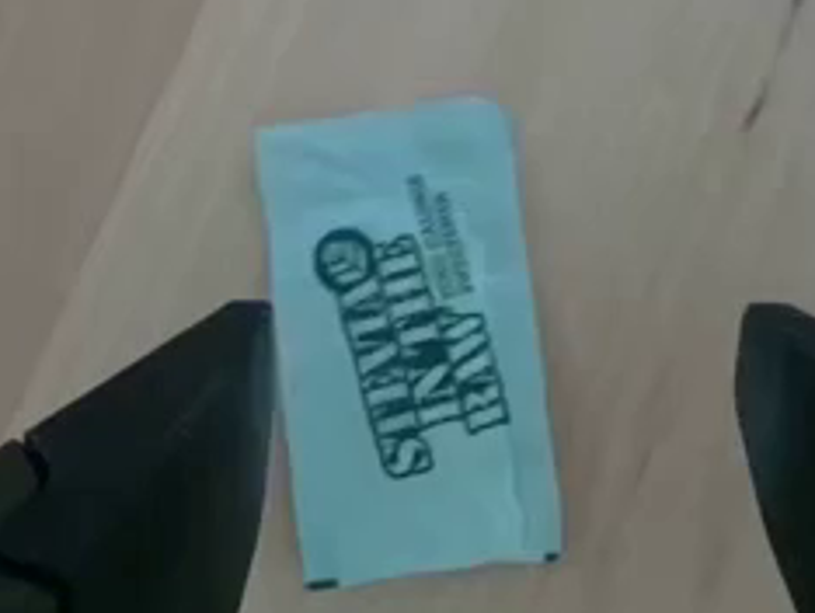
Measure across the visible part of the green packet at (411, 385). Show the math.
Real size ≈ 6.1 cm
Edges: (377, 112), (435, 568)
Apparent size = √((435 - 377)² + (568 - 112)²) = 460 px
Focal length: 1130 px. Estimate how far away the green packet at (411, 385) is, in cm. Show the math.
Distance from the camera = focal length × real size / apparent size = 1130 × 6.1 / 460 = 15.0 cm
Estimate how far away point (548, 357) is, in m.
0.15
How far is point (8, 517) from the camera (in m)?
0.06
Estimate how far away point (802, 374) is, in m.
0.09
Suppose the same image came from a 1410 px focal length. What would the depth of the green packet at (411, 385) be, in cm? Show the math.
Distance from the camera = focal length × real size / apparent size = 1410 × 6.1 / 460 = 18.7 cm
